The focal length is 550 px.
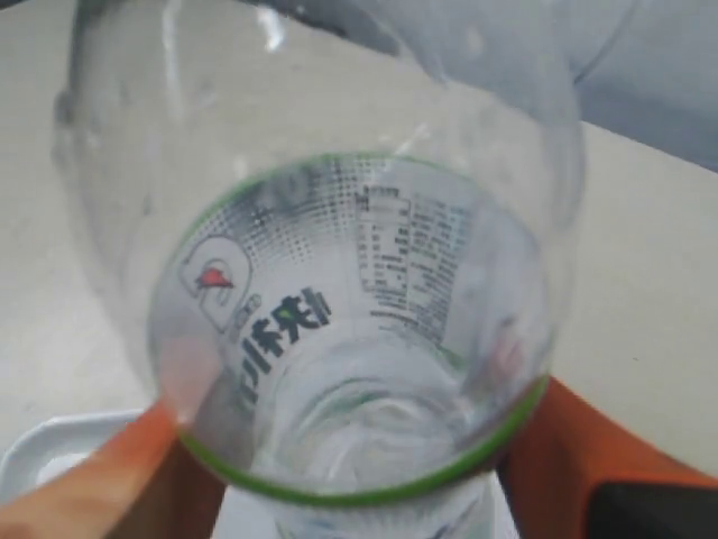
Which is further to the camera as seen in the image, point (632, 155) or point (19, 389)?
point (632, 155)

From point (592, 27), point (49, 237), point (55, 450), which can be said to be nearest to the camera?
point (55, 450)

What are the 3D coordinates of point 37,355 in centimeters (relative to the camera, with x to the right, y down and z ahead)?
(-19.1, 6.5, 33.3)

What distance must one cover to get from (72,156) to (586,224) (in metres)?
0.408

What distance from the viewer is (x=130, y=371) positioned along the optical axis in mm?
328

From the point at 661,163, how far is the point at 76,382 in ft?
1.538

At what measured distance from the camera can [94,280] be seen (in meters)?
0.374

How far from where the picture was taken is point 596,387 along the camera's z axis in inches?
12.93

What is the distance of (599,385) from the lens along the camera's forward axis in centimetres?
32.9

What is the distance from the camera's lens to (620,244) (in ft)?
1.346

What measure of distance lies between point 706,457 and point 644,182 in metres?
0.232

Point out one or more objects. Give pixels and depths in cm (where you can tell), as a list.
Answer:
- tray (39, 450): 29.2 cm
- bottle (359, 326)

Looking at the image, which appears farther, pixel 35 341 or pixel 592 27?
pixel 592 27

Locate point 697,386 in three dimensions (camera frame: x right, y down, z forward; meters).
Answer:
(0.202, 0.083, 0.333)

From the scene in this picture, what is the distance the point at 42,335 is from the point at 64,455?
3.35 inches

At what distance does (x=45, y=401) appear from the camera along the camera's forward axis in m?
0.313

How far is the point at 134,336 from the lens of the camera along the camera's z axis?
0.344 meters

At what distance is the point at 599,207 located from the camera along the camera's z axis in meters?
0.437
